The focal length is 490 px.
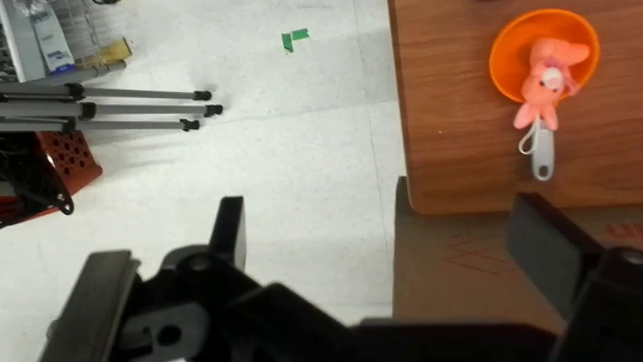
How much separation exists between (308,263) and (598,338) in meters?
1.43

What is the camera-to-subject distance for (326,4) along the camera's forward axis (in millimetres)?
1225

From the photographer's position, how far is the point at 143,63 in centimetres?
136.2

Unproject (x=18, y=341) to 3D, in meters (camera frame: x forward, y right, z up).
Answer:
(1.876, -1.192, -0.632)

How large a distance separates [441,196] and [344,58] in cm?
79.5

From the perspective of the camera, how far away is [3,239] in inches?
66.51

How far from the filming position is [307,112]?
133.4cm

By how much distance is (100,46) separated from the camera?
1.35 m

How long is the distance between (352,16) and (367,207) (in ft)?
1.73

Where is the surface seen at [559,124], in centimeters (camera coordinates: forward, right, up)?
(50.3, 23.7, 5.7)

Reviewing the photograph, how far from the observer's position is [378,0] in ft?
3.95

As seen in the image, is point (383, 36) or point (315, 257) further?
point (315, 257)

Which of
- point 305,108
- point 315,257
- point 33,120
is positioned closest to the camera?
point 33,120

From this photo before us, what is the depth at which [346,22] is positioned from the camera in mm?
1233

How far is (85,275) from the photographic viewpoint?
0.11 m

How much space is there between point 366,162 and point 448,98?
0.85 m

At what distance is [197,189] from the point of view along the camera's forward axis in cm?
147.0

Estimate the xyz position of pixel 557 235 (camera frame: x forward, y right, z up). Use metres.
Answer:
(0.139, 0.064, -0.015)

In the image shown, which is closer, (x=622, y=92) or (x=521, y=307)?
(x=521, y=307)

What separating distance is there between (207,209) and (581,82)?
1198 millimetres

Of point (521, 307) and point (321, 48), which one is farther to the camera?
point (321, 48)

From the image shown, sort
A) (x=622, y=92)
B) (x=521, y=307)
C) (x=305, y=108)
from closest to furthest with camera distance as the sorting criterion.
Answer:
(x=521, y=307) < (x=622, y=92) < (x=305, y=108)

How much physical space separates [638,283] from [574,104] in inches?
17.02
